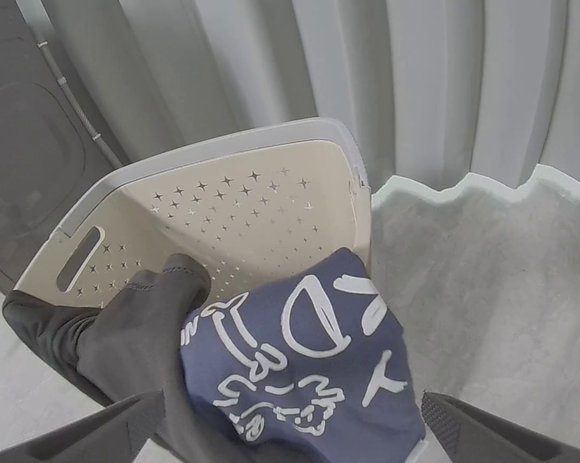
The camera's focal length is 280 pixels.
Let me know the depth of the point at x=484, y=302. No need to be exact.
0.44m
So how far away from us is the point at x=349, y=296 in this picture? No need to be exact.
0.11m
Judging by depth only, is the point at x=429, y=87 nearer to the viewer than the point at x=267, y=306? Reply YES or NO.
NO
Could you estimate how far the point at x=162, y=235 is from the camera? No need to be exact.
0.44m
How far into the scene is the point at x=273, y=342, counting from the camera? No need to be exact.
0.11m
